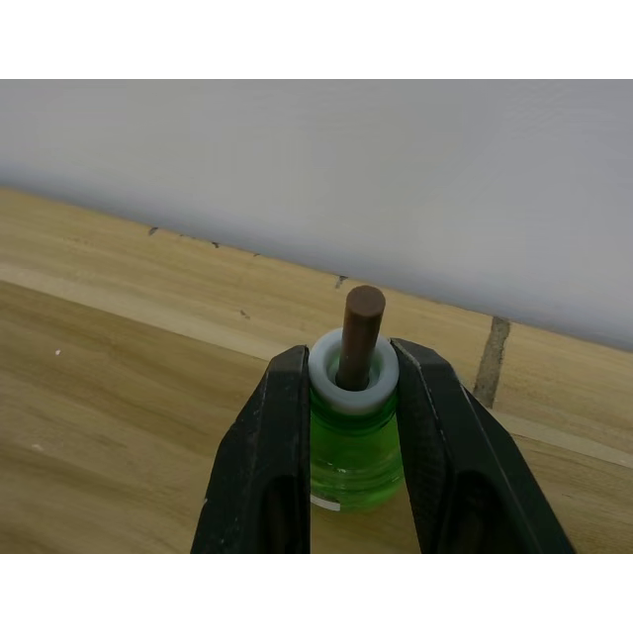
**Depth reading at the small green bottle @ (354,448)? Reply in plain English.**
In camera coordinates, the small green bottle @ (354,448) has a depth of 94 mm.

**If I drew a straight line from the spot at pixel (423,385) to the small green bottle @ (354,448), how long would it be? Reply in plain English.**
Measured in 3D, the distance from the spot at pixel (423,385) to the small green bottle @ (354,448) is 30 mm.

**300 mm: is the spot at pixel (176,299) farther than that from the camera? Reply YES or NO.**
NO

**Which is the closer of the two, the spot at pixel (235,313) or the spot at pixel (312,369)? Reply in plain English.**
Between the spot at pixel (235,313) and the spot at pixel (312,369), the one more in the foreground is the spot at pixel (312,369).

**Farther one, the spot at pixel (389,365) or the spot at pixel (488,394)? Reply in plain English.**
Comparing the spot at pixel (488,394) and the spot at pixel (389,365), the more distant object is the spot at pixel (488,394).

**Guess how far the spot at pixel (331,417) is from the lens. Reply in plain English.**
Looking through the camera, the spot at pixel (331,417) is about 87 mm away.

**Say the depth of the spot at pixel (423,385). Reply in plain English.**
The spot at pixel (423,385) appears at a camera distance of 74 mm.

